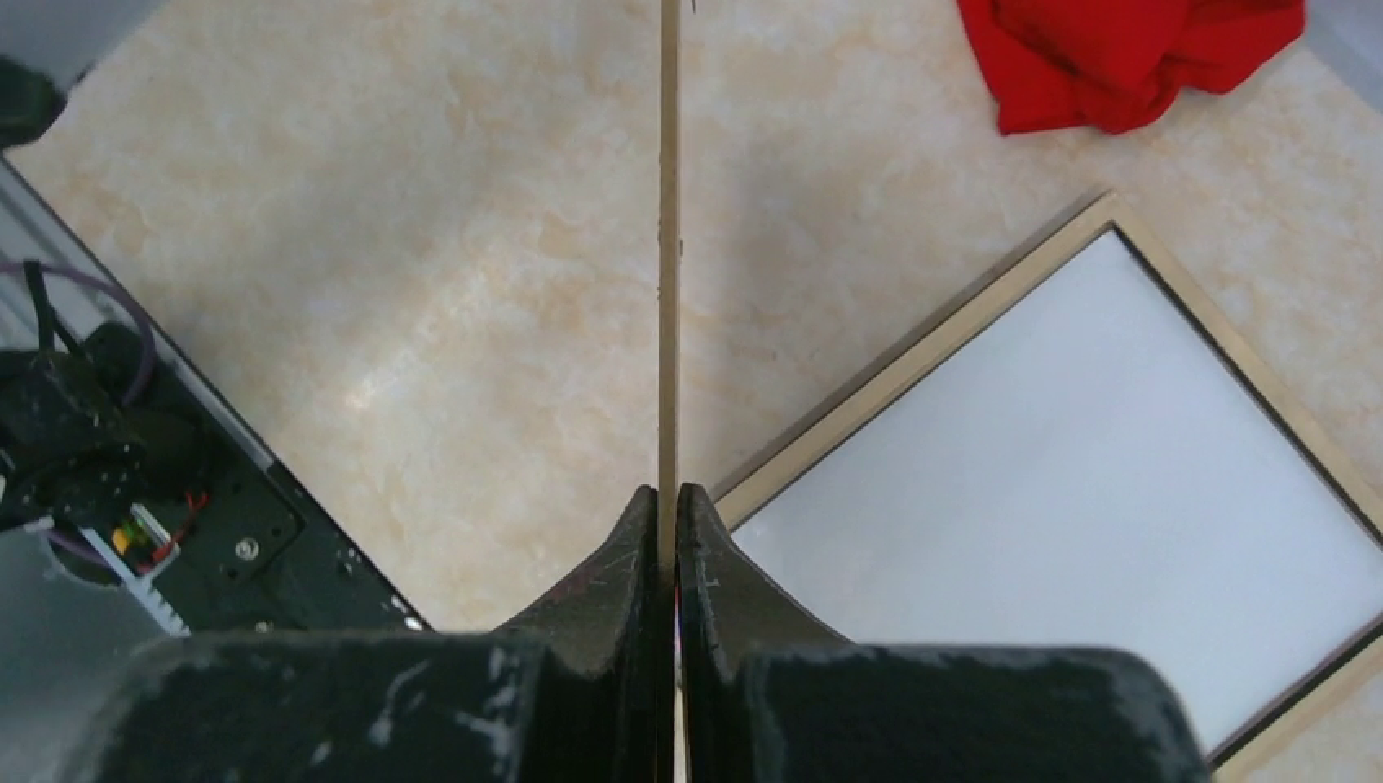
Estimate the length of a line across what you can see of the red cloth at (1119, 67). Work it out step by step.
Physical size ≈ 16.9 cm
Endpoints: (980, 67), (1256, 67)
Size in the image = 1256 - 980 = 276 px
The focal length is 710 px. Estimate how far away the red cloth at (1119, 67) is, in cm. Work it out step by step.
Distance = focal length × physical size / size in the image = 710 × 16.9 / 276 = 43.5 cm
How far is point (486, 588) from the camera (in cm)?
47.1
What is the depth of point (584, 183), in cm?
48.4
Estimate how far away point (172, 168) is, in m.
0.492
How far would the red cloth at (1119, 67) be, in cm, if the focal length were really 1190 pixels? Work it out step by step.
Distance = focal length × physical size / size in the image = 1190 × 16.9 / 276 = 72.9 cm
